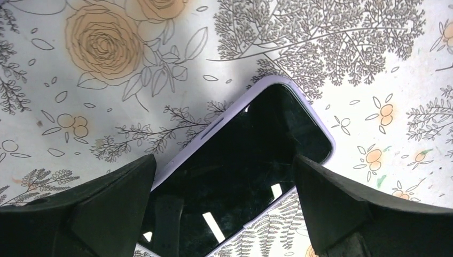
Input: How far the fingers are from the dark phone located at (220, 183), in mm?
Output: 19 mm
